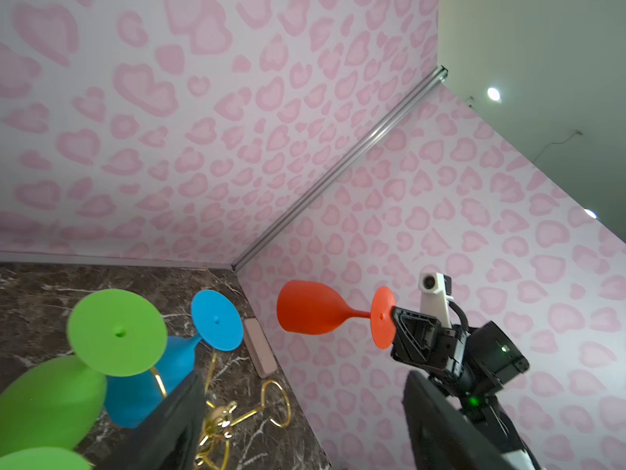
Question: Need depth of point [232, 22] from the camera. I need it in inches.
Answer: 16.4

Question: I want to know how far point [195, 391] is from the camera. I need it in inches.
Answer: 3.3

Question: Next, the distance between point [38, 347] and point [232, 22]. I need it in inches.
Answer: 22.6

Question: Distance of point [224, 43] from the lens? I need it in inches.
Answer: 17.0

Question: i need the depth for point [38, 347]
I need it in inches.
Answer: 15.7

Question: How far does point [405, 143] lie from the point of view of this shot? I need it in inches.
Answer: 34.5

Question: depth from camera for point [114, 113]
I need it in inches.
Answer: 15.9

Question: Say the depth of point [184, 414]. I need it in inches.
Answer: 3.0

